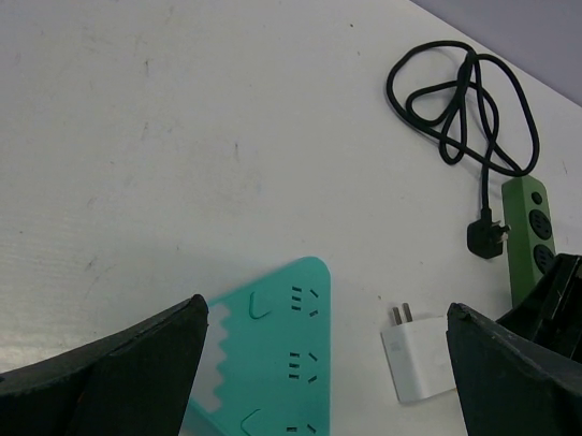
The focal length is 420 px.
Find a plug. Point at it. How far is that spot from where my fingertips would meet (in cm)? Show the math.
Where the fingertips would meet: pixel (325, 310), depth ≈ 14.9 cm
Plug: pixel (488, 236), depth ≈ 42.0 cm
Forward = object depth − fingertip depth = 42.0 − 14.9 = 27.1 cm
Right of the fingertips ≈ 15.2 cm
Down from the fingertips ≈ -4.1 cm
Distance = √(forward² + right² + down²) = √(27.1² + 15.2² + (-4.1)²) = 31.3 cm
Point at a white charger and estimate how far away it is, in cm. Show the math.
Location: (416, 346)
Edge pixels: (408, 305), (431, 397)
Size in the image = √((431 − 408)² + (397 − 305)²) = 95 px
True size ≈ 7.2 cm
Depth = focal length × true size ÷ size in the image = 420 × 7.2 ÷ 95 = 31.8 cm
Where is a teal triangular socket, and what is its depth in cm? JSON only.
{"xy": [259, 405], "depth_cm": 22.6}
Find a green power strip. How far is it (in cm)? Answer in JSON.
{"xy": [530, 249], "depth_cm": 43.9}
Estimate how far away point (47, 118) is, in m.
0.256
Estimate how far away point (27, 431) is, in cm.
6.6
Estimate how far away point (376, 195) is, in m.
0.385
